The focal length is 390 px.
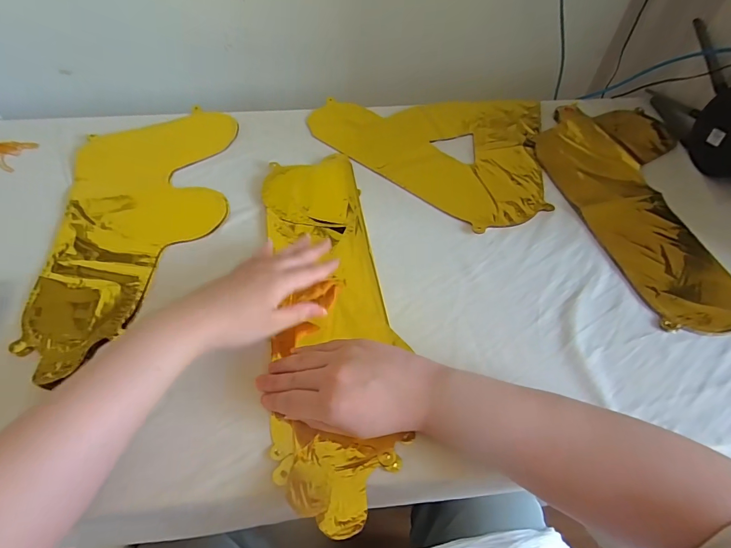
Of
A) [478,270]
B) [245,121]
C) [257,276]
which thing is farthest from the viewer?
[245,121]

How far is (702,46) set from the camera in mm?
562

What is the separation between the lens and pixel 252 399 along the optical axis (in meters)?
0.36

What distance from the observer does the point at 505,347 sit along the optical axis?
1.295 ft

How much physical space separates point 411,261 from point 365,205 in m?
0.10

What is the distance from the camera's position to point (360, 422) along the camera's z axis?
30.8 cm

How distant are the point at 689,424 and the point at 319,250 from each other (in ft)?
1.25

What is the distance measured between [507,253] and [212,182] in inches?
15.57

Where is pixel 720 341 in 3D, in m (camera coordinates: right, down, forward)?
(0.361, 0.069, 0.395)

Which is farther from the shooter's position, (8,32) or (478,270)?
(8,32)

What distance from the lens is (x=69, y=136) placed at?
1.896 feet

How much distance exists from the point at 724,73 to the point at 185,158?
0.76 metres

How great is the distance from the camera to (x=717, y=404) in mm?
362

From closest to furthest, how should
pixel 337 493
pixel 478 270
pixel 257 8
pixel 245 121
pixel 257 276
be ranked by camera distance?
pixel 337 493
pixel 257 276
pixel 478 270
pixel 245 121
pixel 257 8

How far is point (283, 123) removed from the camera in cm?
60.5

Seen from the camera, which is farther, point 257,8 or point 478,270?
point 257,8

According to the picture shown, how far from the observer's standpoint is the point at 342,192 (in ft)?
1.69

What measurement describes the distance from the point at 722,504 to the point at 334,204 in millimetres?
439

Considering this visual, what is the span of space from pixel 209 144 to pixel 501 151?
43.5 centimetres

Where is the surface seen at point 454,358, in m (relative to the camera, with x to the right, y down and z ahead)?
(0.089, 0.084, 0.387)

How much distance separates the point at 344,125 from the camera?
61.2 centimetres

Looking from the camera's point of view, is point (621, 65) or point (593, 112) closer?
point (593, 112)

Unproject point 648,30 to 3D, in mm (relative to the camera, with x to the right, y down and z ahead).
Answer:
(484, -417, 664)
